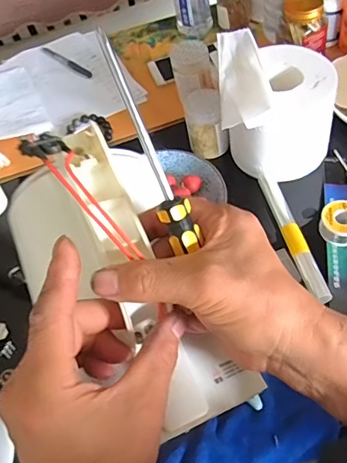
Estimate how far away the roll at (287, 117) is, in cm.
63.5
